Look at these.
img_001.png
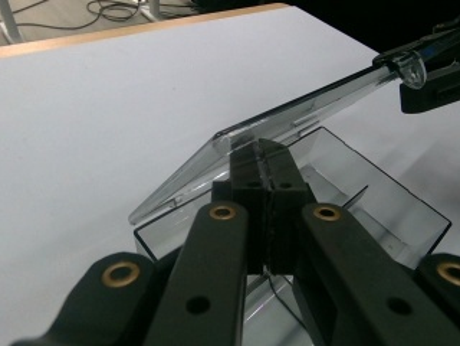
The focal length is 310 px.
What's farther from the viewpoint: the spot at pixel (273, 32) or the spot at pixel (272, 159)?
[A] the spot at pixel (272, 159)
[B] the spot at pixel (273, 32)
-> [B]
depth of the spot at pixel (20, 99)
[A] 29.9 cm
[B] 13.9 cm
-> [A]
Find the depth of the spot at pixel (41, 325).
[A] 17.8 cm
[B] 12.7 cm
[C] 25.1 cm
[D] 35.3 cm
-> [A]
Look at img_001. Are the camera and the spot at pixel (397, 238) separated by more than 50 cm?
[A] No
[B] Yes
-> [A]
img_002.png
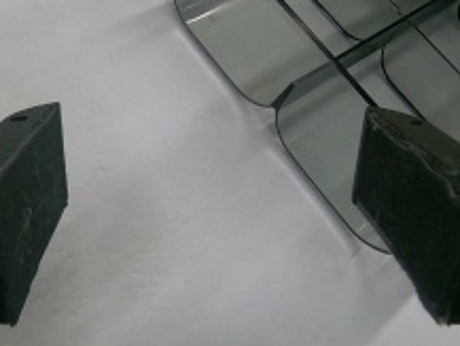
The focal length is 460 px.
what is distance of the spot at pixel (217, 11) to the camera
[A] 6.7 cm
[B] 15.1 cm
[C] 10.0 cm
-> [B]
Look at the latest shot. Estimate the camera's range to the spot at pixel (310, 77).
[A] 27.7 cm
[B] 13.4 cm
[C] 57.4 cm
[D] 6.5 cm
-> [B]
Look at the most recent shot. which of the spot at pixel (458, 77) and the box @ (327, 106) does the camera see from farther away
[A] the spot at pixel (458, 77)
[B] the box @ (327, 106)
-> [A]
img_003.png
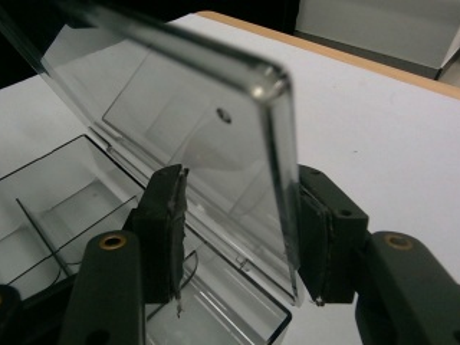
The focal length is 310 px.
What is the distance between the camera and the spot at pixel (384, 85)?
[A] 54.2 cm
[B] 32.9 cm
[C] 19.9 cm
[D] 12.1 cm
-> [B]
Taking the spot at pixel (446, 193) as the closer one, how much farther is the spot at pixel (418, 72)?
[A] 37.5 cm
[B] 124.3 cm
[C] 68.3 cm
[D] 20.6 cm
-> [B]
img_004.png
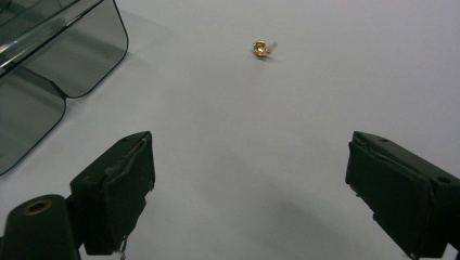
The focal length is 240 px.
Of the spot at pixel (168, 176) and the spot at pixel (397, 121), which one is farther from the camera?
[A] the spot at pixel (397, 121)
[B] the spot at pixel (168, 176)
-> [A]
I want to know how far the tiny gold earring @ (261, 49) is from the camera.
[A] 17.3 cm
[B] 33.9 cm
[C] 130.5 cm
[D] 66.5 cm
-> [A]
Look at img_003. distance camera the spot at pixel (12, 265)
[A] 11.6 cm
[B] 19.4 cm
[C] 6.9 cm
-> [B]
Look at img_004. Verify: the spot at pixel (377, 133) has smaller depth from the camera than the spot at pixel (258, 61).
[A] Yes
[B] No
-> [A]
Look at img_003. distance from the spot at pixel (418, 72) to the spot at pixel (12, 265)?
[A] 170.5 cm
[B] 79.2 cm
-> [A]
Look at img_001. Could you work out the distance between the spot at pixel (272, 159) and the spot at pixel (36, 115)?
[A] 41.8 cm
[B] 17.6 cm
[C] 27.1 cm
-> [C]
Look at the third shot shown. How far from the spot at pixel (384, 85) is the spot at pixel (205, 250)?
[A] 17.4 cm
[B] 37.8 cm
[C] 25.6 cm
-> [C]
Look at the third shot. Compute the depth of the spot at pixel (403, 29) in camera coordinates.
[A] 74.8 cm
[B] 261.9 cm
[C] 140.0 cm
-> [C]
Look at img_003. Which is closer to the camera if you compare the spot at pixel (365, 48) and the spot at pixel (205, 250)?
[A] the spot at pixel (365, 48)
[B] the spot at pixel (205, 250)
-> [B]
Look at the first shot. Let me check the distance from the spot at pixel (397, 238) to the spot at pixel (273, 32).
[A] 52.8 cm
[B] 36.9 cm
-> [B]
